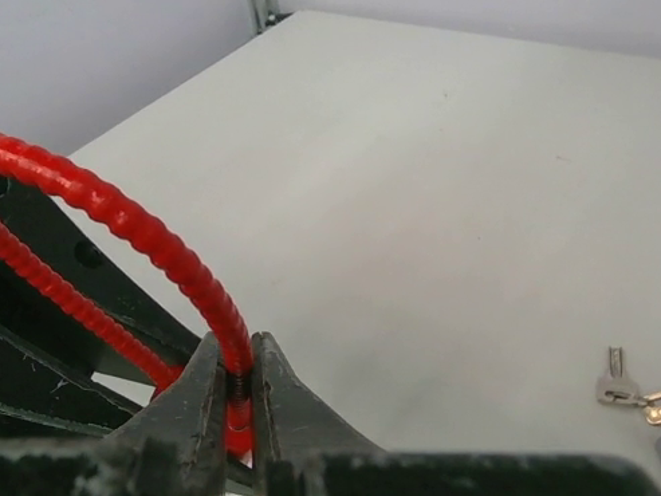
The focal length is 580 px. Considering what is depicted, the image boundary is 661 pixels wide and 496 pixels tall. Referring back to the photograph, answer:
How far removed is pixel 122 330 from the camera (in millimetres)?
153

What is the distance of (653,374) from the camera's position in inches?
13.52

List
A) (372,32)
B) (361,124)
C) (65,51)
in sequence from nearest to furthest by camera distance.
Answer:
(361,124)
(65,51)
(372,32)

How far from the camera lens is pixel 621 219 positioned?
1.433ft

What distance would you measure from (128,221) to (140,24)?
28.86 inches

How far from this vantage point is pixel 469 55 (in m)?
0.646

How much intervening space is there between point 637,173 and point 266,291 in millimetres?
290

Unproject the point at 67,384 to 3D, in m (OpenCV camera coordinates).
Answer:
(-0.069, 0.036, 0.142)

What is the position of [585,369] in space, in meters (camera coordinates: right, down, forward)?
(0.143, 0.070, 0.350)

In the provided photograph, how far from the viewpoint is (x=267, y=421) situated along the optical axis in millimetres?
94

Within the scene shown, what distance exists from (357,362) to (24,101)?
20.64 inches

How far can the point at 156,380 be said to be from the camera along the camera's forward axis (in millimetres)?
161

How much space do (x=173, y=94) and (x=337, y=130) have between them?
0.244 m

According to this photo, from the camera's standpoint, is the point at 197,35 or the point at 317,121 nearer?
the point at 317,121

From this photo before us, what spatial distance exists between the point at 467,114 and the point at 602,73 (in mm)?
130

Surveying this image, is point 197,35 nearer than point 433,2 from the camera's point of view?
No

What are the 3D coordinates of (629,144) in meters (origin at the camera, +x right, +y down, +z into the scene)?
(0.231, -0.081, 0.496)

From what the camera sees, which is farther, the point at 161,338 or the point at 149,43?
the point at 149,43

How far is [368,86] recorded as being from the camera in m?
0.634

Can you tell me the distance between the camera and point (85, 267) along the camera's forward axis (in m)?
0.156

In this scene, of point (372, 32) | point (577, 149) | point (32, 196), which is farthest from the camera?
point (372, 32)

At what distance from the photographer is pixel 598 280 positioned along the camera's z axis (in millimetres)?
398

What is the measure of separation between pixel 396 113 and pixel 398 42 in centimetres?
15.8
